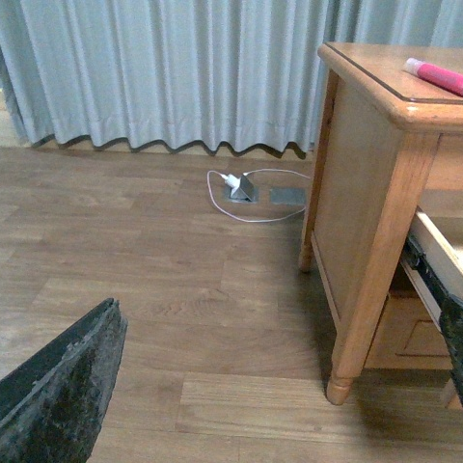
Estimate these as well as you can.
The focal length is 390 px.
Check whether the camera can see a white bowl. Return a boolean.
False
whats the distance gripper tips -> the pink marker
About 40.1cm.
